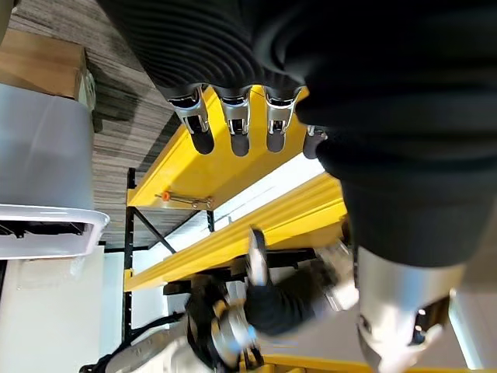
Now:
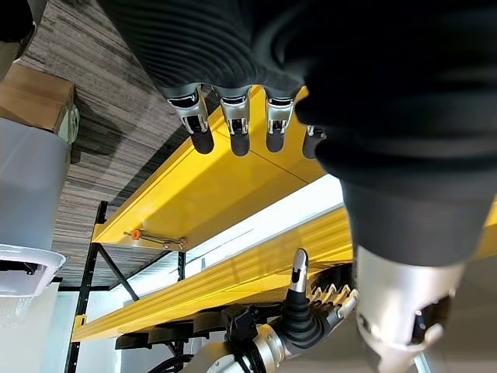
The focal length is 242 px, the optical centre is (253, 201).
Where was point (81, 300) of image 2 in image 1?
[127, 256]
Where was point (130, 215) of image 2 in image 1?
[157, 179]
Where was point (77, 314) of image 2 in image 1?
[125, 268]
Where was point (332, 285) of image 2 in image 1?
hidden
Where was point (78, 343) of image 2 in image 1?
[130, 292]
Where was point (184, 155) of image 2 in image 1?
hidden
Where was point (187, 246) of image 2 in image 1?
[214, 205]
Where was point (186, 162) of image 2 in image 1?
hidden
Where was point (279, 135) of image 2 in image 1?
on the gripper
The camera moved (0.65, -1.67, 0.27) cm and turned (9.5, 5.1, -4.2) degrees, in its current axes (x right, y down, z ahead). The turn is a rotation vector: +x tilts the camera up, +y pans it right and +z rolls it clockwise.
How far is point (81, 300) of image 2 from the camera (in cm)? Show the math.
Same point in image 1: (127, 256)
Lens distortion: small
With the camera's turn undone = (127, 256) rotated by (-9.5, -5.1, 4.2) degrees = (85, 293)
Disparity in y = 293 - 300 = -7 px, too small to triangulate
Depth by eye ≈ 85.7 cm
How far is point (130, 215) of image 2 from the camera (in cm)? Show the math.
Same point in image 1: (157, 179)
Lens distortion: small
With the camera's turn undone = (157, 179) rotated by (-9.5, -5.1, 4.2) degrees = (132, 211)
Disparity in y = 211 - 215 = -4 px, too small to triangulate
Depth by eye ≈ 79.6 cm
